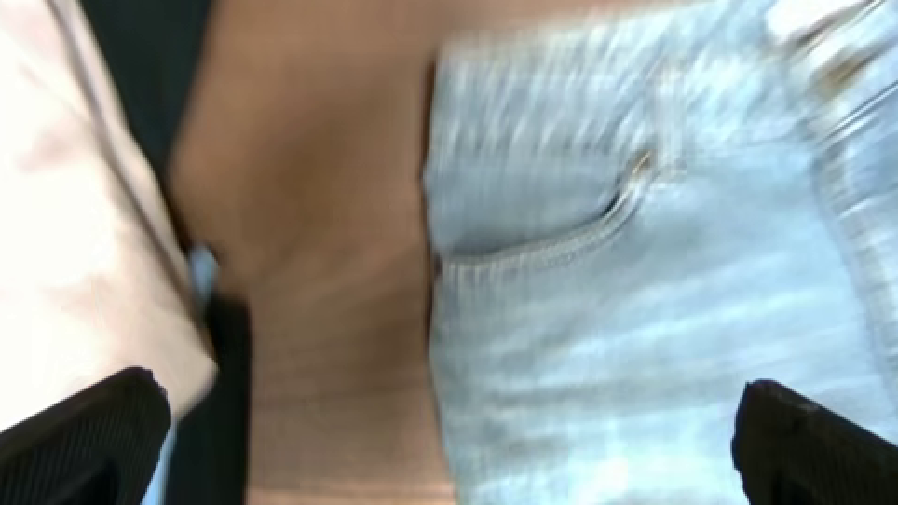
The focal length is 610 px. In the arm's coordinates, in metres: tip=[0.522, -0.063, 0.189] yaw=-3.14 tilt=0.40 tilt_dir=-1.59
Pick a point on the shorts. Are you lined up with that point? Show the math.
Shorts: pixel (654, 241)
Where the gripper would land: (444, 236)
Gap right in the image ≈ 0.101 m
Gap up in the image ≈ -0.001 m
Image right, in the arm's axes = (cos(yaw), sin(yaw)) = (cos(-3.14), sin(-3.14)) = (-1.000, -0.002)
Image up, in the arm's axes = (-sin(yaw), cos(yaw)) = (0.002, -1.000)
Move = gap right · image right + gap up · image up = 0.101 · (-1.000, -0.002) + (-0.001) · (0.002, -1.000) = (-0.101, 0.001) m
New position = tip + move = (0.522, -0.063) + (-0.101, 0.001) = (0.421, -0.062) m
Distance to move = √((-0.101)² + 0.001²) = 0.101 m
Lined up (within 0.02 m)? 0.101 ≥ 0.02, so no
